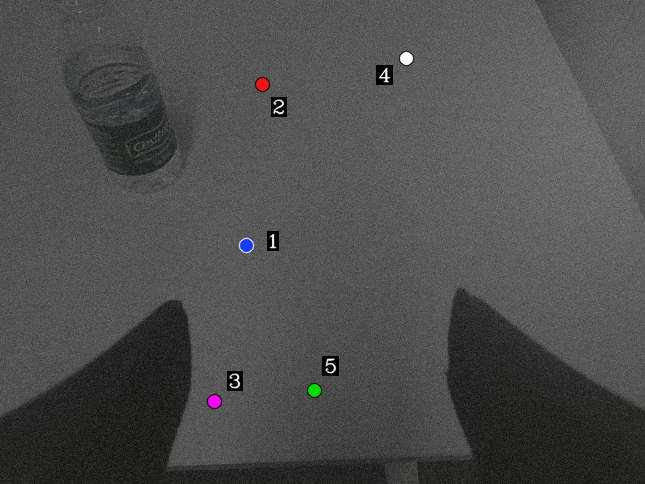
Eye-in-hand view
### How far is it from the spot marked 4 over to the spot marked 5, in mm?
363

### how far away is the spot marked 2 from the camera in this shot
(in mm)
500

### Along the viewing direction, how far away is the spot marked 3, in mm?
319

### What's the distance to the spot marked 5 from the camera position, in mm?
324

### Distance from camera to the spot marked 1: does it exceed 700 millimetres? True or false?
false

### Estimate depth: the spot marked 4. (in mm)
528

